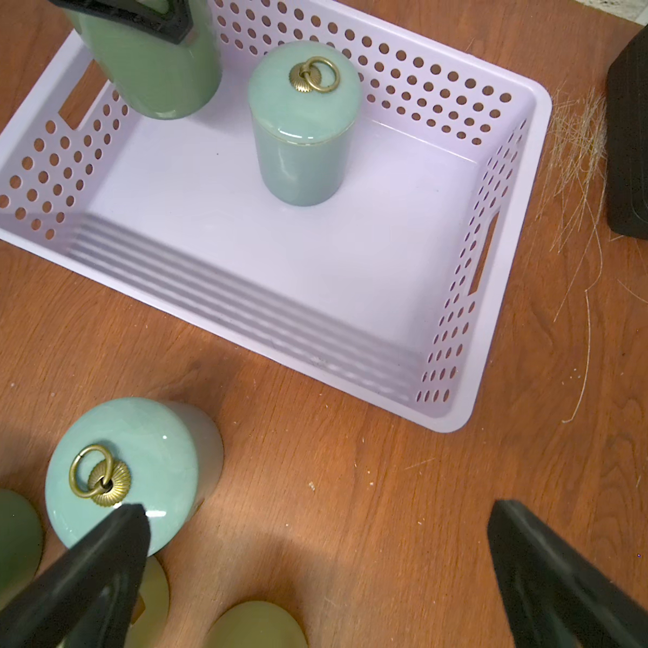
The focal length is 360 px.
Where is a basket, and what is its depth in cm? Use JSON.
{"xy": [357, 287], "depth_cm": 31.2}
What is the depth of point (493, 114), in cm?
30.2
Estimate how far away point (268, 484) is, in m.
0.276
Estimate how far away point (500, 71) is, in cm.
27.3
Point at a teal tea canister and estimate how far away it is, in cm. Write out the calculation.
Position in the image: (303, 88)
Edges: (253, 131), (357, 115)
Apparent size = √((357 - 253)² + (131 - 115)²) = 105 px
Real size ≈ 7.3 cm
Distance from the camera = focal length · real size / apparent size = 360 · 7.3 / 105 = 25.0 cm
